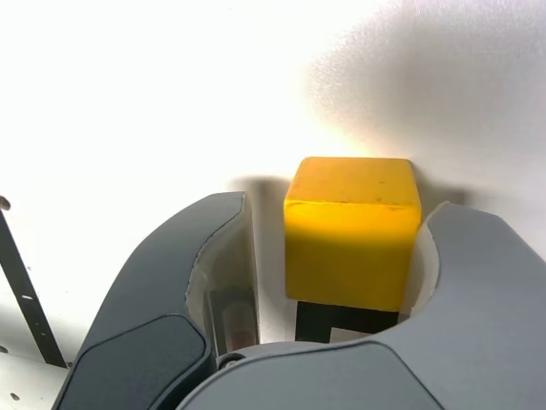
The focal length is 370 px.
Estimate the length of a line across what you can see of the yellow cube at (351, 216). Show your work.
True size ~ 5.4 cm
Opposite edges: (350, 306), (353, 158)
Size in the image = sqrt((353 - 350)**2 + (306 - 158)**2) = 148 px
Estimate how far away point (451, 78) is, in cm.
12.2
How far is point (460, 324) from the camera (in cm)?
6.3
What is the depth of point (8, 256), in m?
0.231
